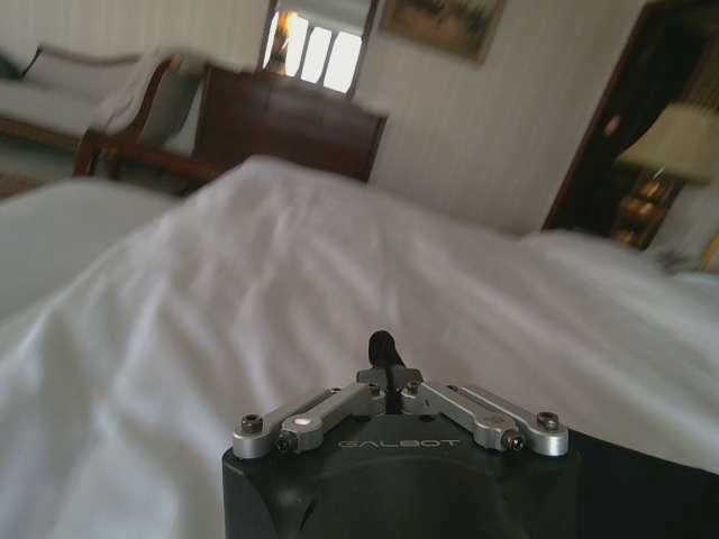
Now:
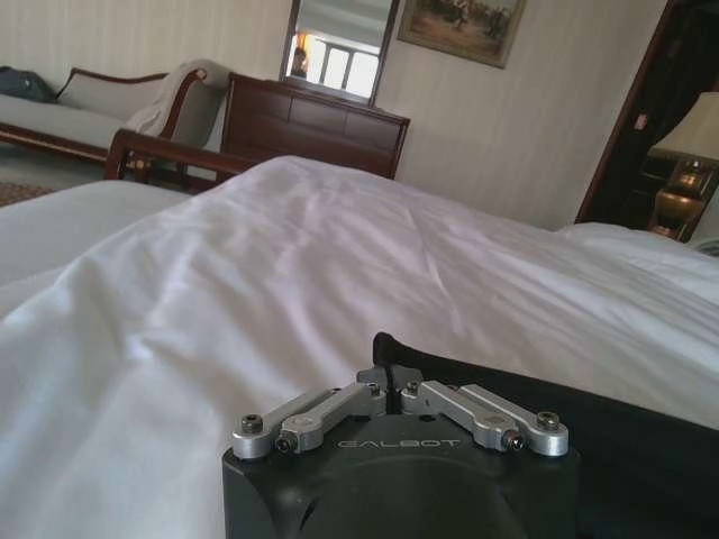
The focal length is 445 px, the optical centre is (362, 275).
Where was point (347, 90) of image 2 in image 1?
[326, 81]
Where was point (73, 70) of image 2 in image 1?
[39, 47]
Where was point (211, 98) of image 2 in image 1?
[186, 85]
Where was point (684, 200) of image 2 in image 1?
[648, 205]
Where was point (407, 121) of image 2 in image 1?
[383, 119]
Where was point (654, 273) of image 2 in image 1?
[608, 289]
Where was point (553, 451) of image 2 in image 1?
moved
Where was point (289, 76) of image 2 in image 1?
[267, 63]
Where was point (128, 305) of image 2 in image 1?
[96, 366]
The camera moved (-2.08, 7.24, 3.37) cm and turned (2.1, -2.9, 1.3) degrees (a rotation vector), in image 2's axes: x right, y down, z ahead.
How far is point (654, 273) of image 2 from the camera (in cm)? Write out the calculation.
Same point in image 1: (608, 289)
Lens distortion: small
Corrected for the turn = (608, 289) rotated by (-2.1, 2.9, -1.3) degrees = (639, 300)
Disparity in y = 300 - 273 = 27 px
Pixels from centre = 300 - 275 = 25 px
Depth = (focal length * move down - pixels from centre * move ahead) / disparity = (445 * 7.24 - 25 * 3.37) / 27 = (3221.8 - 84.25) / 27 = 3137.55 / 27 = 116.2 cm
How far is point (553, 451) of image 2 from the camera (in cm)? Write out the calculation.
Same point in image 1: it moved, so can't triangulate
Depth by eye: about 12.7 cm
